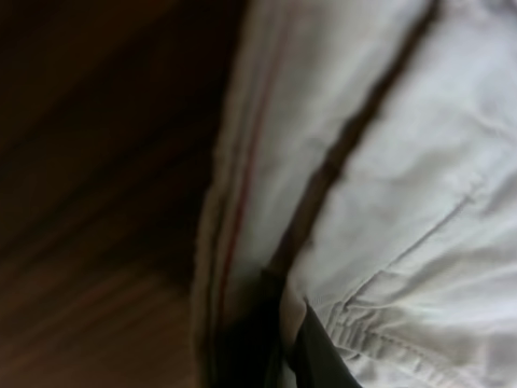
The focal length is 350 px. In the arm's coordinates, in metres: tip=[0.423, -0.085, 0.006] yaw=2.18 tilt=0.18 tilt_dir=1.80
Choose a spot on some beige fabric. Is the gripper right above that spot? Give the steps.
Beige fabric: at (460, 216)
Spot straight below the gripper: (279, 285)
Offset right in the image ≈ 0.058 m
Offset up in the image ≈ 0.017 m
Image right, in the arm's axes = (cos(yaw), sin(yaw)) = (cos(2.18), sin(2.18)) = (-0.572, 0.820)
Image up, in the arm's axes = (-sin(yaw), cos(yaw)) = (-0.820, -0.572)
Move = offset right × image right + offset up × image up = 0.058 × (-0.572, 0.820) + 0.017 × (-0.820, -0.572) = (-0.047, 0.038) m
Goal = tip + move = (0.423, -0.085) + (-0.047, 0.038) = (0.376, -0.047) m
Distance to move = √((-0.047)² + 0.038²) = 0.060 m
Lined up (within 0.02 m)? 0.060 ≥ 0.02, so no
